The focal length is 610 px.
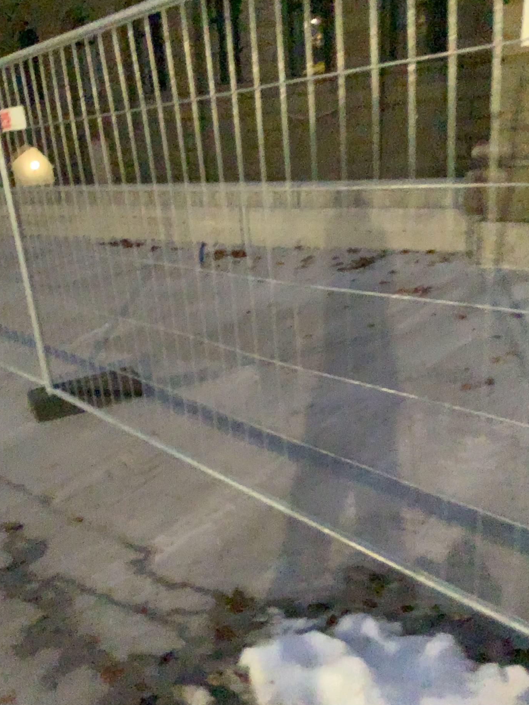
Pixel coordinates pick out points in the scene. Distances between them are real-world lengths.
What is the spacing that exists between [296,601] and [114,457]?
145 cm

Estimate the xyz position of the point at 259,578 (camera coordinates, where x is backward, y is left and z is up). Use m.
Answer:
(-2.17, 0.02, -0.81)

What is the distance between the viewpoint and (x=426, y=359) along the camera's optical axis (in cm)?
414

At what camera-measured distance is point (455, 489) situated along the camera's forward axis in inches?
104

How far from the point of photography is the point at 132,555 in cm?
237

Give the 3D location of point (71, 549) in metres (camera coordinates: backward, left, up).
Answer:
(-2.44, 0.77, -0.79)

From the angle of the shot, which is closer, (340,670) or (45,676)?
(340,670)

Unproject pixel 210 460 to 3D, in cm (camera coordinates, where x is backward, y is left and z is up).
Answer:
(-303, 27, -54)

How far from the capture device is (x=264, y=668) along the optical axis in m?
1.71

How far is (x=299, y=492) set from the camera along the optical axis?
2672 millimetres

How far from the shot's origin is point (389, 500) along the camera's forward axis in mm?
2591

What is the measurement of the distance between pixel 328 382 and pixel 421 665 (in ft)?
7.71

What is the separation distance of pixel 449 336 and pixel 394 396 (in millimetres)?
1187

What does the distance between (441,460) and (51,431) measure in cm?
217

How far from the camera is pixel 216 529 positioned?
8.15 feet

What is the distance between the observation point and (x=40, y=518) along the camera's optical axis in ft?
8.79

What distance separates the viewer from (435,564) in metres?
2.11

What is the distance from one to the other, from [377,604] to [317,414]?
155cm

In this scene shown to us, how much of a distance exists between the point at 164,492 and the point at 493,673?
162cm
